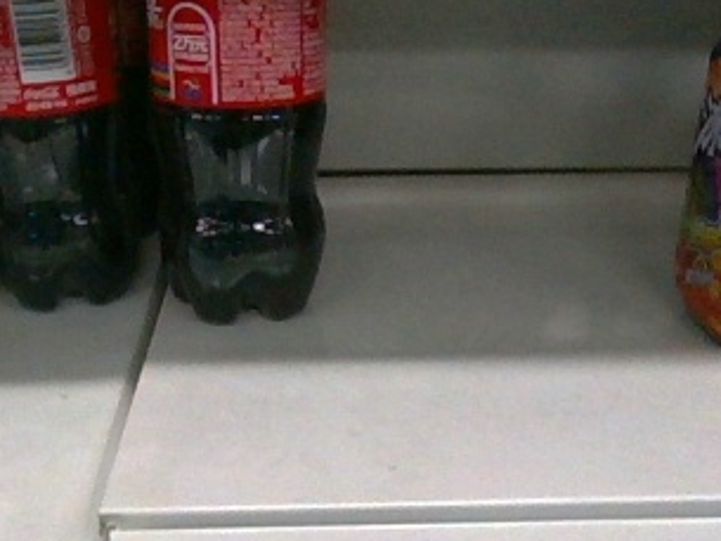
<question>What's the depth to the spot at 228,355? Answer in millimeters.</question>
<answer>421 mm.</answer>
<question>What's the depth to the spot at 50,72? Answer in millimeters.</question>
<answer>418 mm.</answer>
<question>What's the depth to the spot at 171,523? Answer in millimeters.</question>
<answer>315 mm.</answer>
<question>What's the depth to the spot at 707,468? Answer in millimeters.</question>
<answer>343 mm.</answer>
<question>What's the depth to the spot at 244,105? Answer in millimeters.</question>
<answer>404 mm.</answer>
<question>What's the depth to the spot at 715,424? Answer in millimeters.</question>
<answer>370 mm.</answer>
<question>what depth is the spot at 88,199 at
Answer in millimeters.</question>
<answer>458 mm.</answer>
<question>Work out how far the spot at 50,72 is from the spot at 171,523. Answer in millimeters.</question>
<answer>213 mm.</answer>
